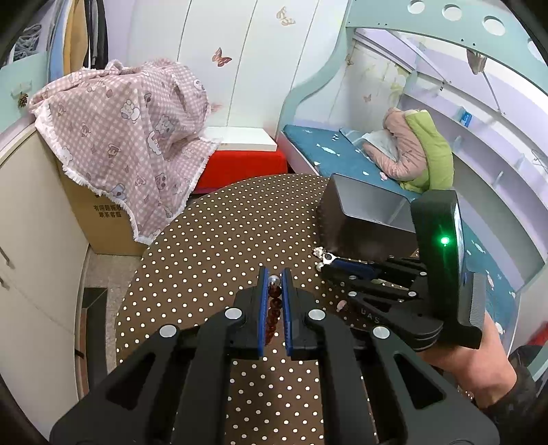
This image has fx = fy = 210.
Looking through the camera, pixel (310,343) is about 6.4cm away.
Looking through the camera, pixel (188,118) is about 89.1cm away.
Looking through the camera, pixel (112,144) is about 50.5cm away.
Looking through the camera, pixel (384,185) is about 115.2cm away.
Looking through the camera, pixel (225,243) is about 24.2cm away.
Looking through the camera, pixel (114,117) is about 44.8cm away.
